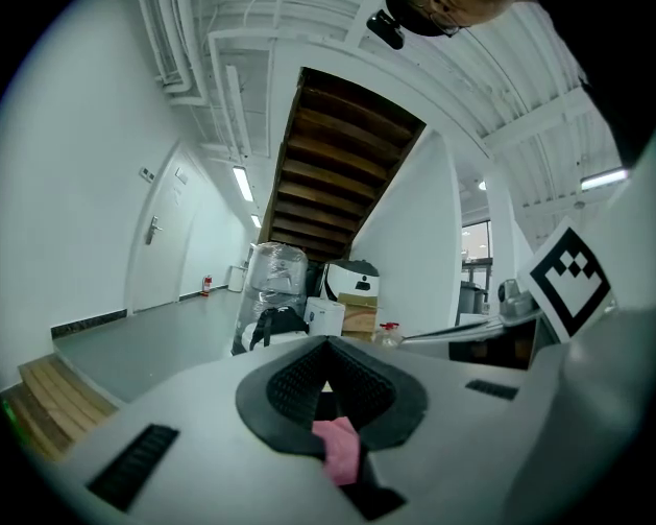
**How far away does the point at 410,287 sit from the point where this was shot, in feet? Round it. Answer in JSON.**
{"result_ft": 4}

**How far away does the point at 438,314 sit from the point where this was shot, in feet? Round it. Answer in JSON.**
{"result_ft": 3}

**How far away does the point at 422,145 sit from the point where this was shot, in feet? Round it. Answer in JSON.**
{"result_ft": 4}

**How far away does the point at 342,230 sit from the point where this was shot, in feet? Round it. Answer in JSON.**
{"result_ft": 8}

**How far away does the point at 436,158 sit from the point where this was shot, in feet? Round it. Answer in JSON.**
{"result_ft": 4}

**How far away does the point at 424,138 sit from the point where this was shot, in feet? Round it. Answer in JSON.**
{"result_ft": 4}

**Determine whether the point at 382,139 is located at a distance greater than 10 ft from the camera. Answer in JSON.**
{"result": false}

